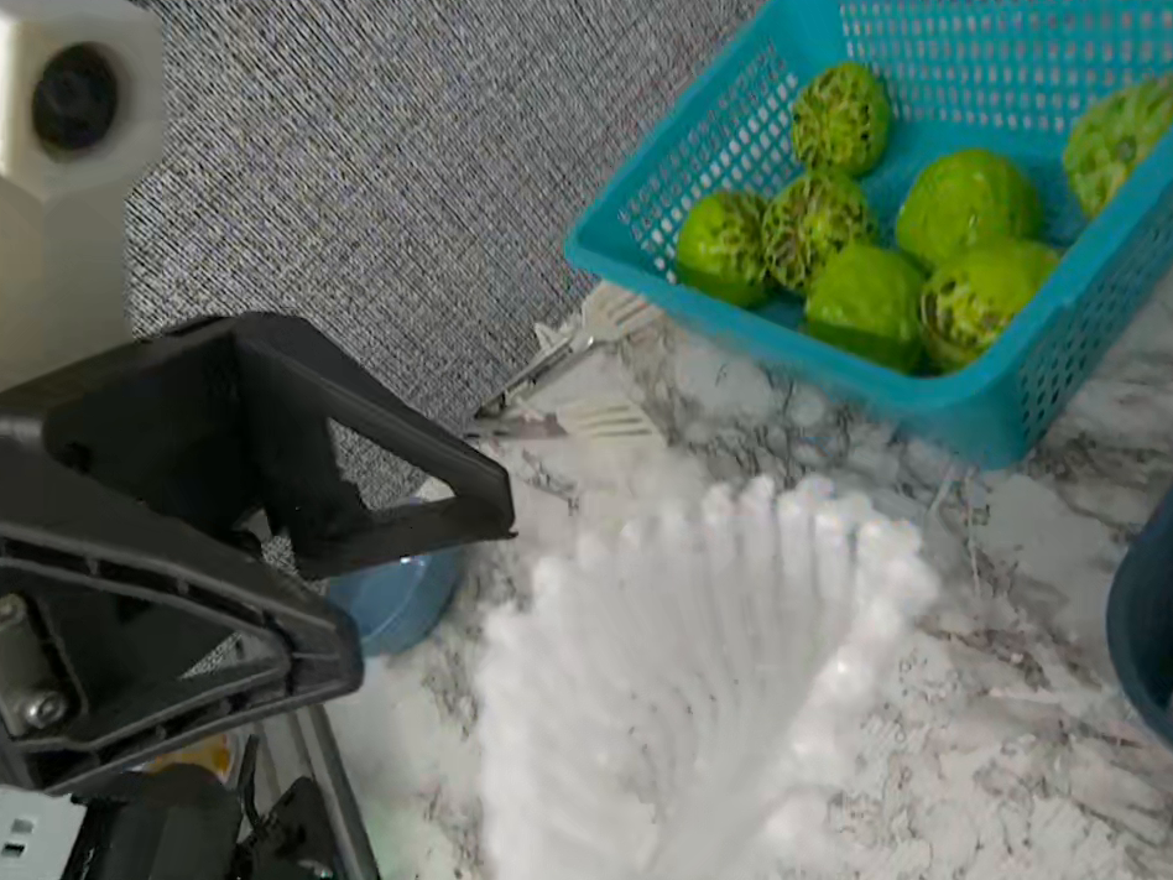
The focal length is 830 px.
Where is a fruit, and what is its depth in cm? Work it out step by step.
Location: (845, 107)
Edges: (795, 110), (890, 126)
Size in the image = sqrt((890 - 795)^2 + (126 - 110)^2) = 96 px
True size: about 6.5 cm
Depth = focal length * true size / size in the image = 830 * 6.5 / 96 = 56.2 cm
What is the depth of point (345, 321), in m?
0.727
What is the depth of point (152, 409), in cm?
18.4
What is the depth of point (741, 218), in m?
0.548
